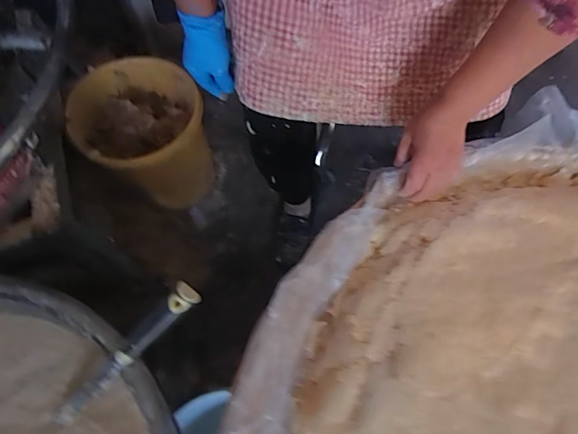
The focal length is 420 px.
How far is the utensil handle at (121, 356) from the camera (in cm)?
46.3
